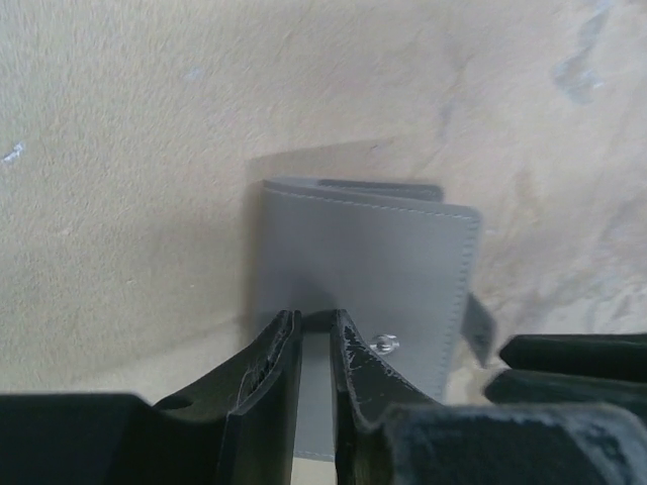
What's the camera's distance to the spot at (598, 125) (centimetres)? 22.5
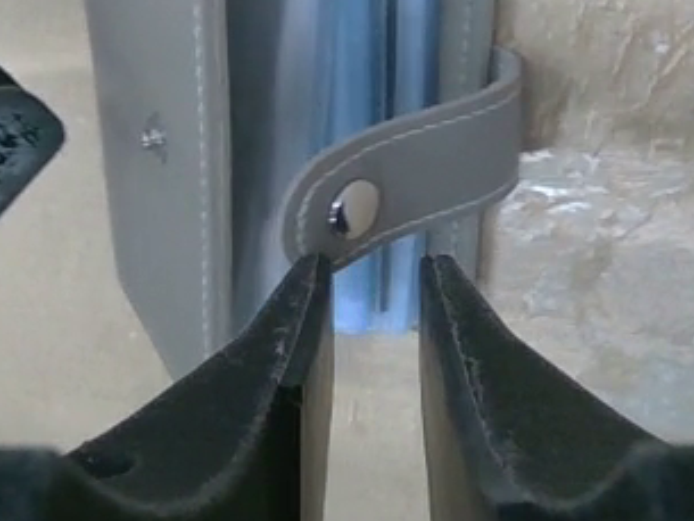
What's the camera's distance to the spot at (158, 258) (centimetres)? 19.2
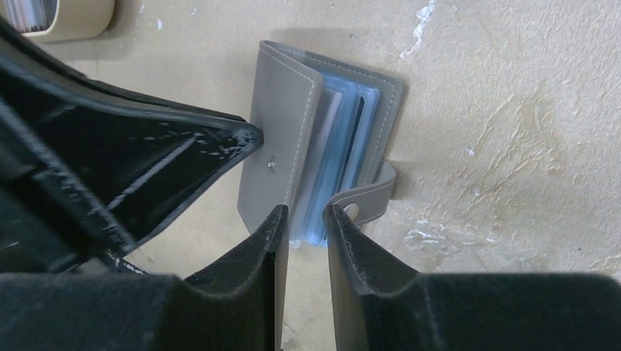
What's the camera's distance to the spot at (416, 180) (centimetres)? 17.9
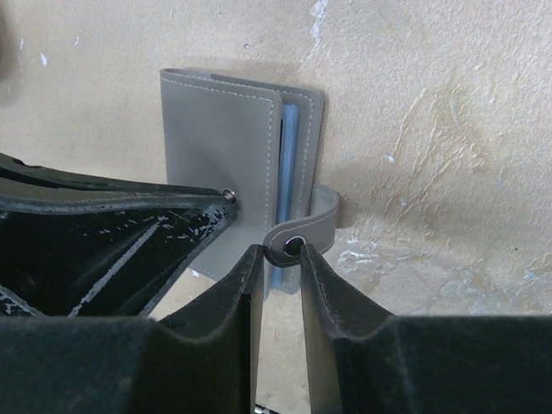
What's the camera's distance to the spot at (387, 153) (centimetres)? 15.2
